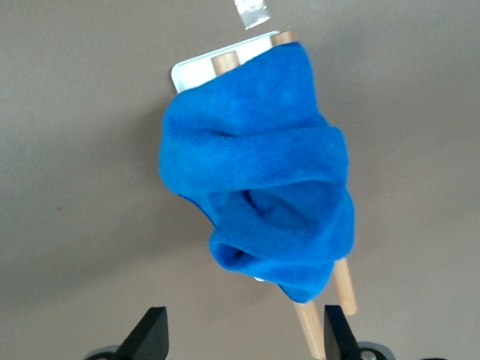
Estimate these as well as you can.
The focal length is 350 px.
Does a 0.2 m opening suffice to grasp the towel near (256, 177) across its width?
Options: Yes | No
Yes
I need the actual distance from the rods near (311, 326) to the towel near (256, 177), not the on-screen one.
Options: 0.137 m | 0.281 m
0.137 m
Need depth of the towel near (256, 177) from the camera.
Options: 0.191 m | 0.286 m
0.191 m
